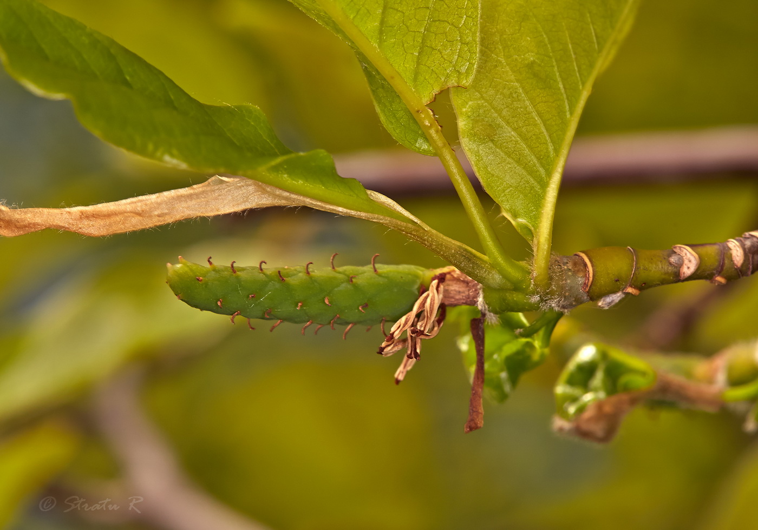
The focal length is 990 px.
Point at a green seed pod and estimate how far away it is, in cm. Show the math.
Pixel: (301, 291)
Opposite edges: (170, 286), (418, 295)
Span in the image = √((418 - 170)² + (295 - 286)²) = 248 px
Physical span ≈ 3.7 cm
Distance from the camera = focal length × physical span / span in the image = 990 × 3.7 / 248 = 14.8 cm
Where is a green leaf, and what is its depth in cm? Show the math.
Pixel: (599, 378)
Opposite edges: (555, 392), (645, 362)
Span in the image = √((645 - 555)² + (392 - 362)²) = 95 px
Physical span ≈ 1.7 cm
Distance from the camera = focal length × physical span / span in the image = 990 × 1.7 / 95 = 17.7 cm
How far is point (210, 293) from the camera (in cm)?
14.6
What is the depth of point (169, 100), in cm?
13.6
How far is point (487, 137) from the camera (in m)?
0.150
